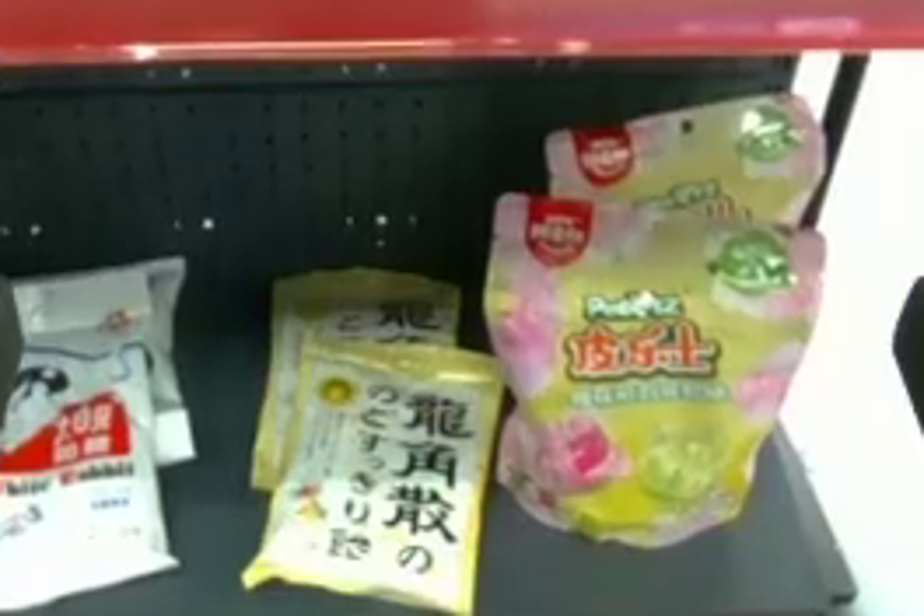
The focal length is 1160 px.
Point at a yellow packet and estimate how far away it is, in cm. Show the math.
Position in the image: (379, 498)
Edge pixels: (292, 458), (483, 486)
Size in pixels = √((483 - 292)² + (486 - 458)²) = 193 px
True size ≈ 11.4 cm
Distance from the camera = focal length · true size / size in pixels = 1160 · 11.4 / 193 = 68.5 cm
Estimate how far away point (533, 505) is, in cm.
69.6
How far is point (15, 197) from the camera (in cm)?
77.9
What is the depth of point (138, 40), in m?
0.339
